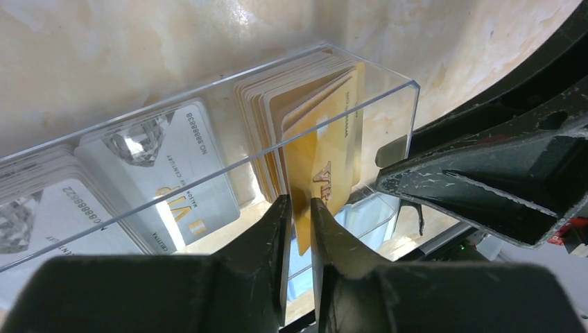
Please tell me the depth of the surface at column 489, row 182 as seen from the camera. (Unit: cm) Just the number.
13.5
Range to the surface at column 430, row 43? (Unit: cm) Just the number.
20.7
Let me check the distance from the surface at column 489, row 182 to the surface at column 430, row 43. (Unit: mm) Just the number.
118
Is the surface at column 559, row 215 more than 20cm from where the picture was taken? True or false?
False
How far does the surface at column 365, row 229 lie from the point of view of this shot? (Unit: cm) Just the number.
31.3
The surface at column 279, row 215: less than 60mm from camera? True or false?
False
